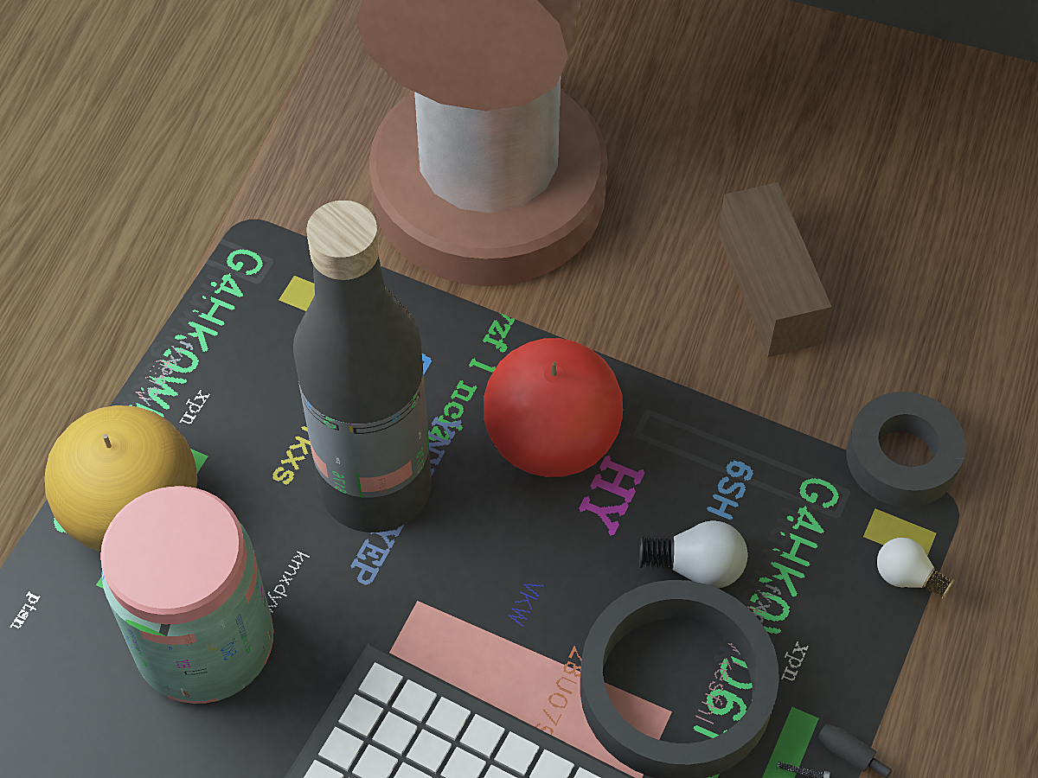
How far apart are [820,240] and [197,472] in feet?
1.237

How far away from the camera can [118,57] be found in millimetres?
2193

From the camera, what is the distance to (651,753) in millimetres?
909

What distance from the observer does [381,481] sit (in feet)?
3.112

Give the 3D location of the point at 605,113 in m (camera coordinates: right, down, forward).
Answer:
(0.052, -0.165, 1.140)

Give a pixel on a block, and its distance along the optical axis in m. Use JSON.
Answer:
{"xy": [773, 270], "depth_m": 1.036}

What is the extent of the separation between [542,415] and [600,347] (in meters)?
0.106

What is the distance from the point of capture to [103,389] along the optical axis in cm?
196.4

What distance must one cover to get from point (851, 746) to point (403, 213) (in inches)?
14.91

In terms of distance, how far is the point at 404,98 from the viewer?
110.1cm

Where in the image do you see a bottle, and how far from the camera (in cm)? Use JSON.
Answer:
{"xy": [361, 379], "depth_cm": 87.0}

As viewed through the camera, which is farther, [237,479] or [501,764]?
[237,479]

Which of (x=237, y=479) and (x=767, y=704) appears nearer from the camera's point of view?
(x=767, y=704)

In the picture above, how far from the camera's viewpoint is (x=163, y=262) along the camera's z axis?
204.6 centimetres

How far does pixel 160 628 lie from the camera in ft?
2.849

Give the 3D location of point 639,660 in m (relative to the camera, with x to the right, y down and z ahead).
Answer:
(0.061, 0.137, 0.959)

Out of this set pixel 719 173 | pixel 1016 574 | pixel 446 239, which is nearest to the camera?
pixel 1016 574

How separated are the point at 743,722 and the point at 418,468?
205 mm

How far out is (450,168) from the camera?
1.034 m
